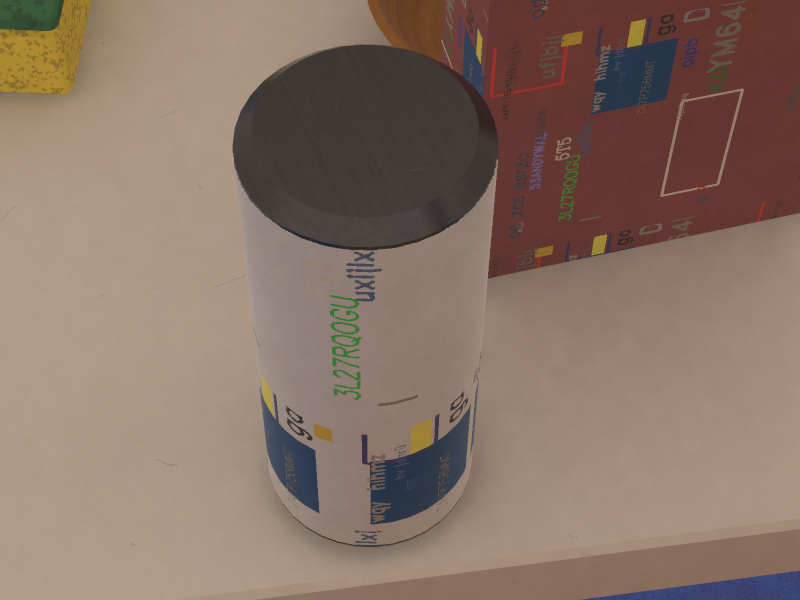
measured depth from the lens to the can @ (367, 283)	32.6cm.
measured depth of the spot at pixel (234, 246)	47.9cm.
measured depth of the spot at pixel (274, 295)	34.3cm.
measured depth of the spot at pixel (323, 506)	40.7cm.
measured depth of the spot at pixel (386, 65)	33.8cm.
